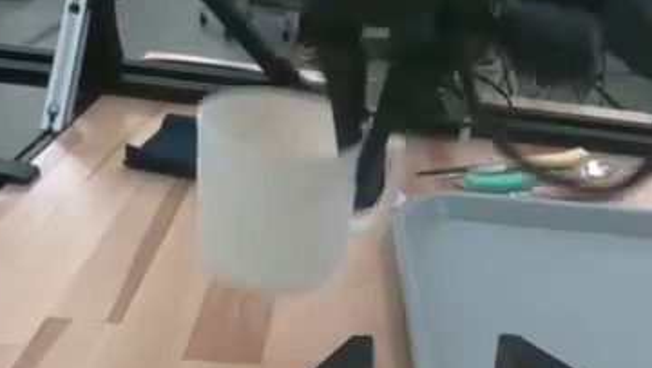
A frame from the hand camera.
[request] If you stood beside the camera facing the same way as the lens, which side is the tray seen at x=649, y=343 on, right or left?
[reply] right
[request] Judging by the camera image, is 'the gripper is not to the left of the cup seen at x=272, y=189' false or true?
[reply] true
